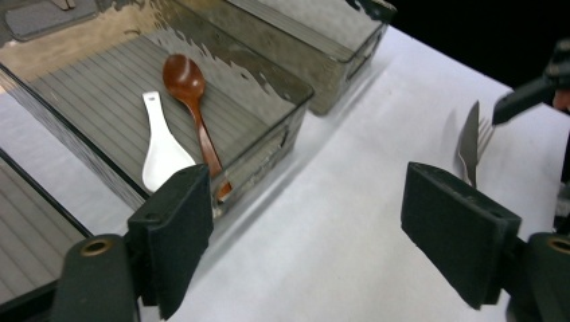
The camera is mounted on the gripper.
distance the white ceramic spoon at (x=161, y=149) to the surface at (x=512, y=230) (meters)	0.245
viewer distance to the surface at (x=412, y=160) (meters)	0.321
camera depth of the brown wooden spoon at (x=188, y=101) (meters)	0.290
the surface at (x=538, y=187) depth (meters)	0.332
